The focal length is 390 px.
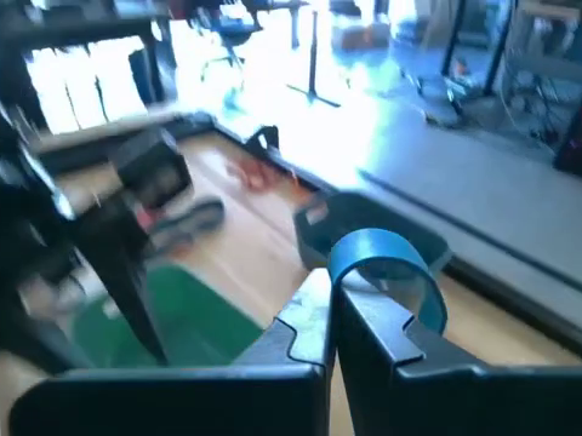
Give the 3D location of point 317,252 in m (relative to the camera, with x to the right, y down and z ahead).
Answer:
(0.027, 0.035, 0.403)

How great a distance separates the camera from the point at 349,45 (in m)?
4.578

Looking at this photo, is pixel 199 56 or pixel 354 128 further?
pixel 199 56

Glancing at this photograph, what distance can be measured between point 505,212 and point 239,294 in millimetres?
2040

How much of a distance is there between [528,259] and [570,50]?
6.248ft

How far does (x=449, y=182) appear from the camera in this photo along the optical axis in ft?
7.595

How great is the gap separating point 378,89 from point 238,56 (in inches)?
54.06

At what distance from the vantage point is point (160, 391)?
0.113 ft

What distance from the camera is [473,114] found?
3.090m

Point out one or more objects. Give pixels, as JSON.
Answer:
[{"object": "blue band", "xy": [386, 262]}]

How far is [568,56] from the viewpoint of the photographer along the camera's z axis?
2.620 meters

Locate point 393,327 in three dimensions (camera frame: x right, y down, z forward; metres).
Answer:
(0.018, 0.020, 0.070)

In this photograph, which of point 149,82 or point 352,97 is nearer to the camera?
point 149,82

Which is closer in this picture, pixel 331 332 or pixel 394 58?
pixel 331 332

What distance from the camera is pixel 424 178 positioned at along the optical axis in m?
2.340

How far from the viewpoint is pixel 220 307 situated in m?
0.332

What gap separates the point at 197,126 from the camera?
712 millimetres

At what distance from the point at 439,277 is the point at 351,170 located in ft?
6.642
